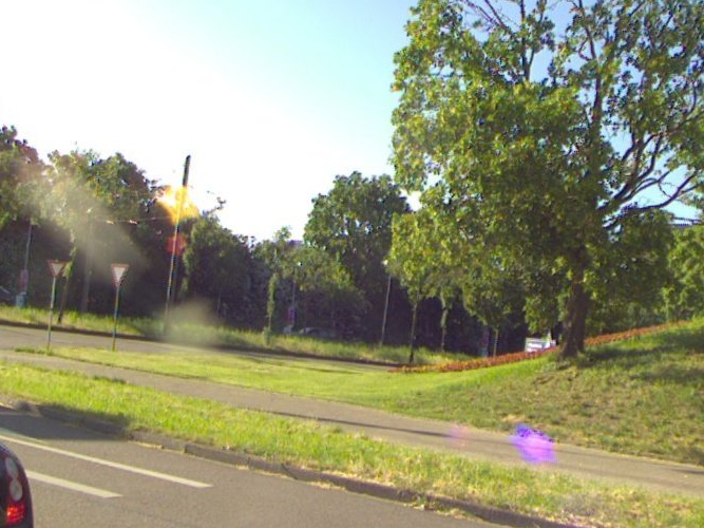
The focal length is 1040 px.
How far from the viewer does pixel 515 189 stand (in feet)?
65.2

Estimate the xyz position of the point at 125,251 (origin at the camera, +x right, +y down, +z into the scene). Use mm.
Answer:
(-16520, -807, 75173)

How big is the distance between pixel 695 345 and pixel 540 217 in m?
4.66

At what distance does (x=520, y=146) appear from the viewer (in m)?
19.8

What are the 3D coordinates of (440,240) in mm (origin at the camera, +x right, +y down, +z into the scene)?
(1969, -488, 23675)

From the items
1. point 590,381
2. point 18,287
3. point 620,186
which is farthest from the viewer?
point 18,287

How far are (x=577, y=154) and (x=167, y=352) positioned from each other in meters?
20.0

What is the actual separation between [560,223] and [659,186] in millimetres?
4862

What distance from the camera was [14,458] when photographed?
4345 mm

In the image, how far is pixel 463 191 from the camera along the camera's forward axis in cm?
2076

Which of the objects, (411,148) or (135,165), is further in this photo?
(135,165)

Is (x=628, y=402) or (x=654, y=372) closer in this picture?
(x=628, y=402)

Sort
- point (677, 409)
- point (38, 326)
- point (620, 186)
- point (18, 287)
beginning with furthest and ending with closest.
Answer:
1. point (18, 287)
2. point (38, 326)
3. point (620, 186)
4. point (677, 409)

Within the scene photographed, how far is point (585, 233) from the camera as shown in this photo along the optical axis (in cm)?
2029

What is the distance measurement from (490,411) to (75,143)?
30.0 metres

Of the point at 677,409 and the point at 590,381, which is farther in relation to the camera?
the point at 590,381

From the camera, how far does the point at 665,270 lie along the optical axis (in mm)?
20659

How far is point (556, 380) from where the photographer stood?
920 inches

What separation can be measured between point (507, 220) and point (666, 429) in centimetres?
525

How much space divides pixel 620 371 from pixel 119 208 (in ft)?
92.8

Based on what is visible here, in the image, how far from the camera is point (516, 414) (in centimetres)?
2091

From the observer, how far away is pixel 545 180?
21314 millimetres

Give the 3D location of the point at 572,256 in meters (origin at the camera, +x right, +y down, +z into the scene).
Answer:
(5.06, -0.15, 24.32)
